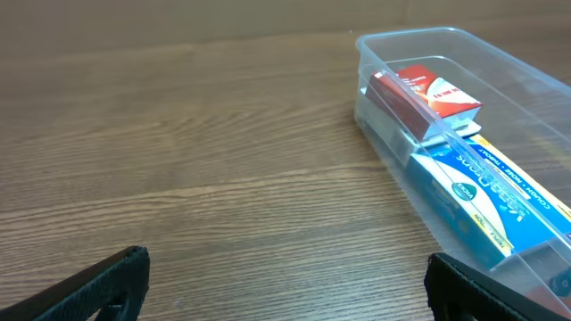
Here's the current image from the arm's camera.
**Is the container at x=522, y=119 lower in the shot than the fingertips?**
No

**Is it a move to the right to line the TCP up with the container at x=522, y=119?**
Yes

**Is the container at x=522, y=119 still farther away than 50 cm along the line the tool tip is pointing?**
No

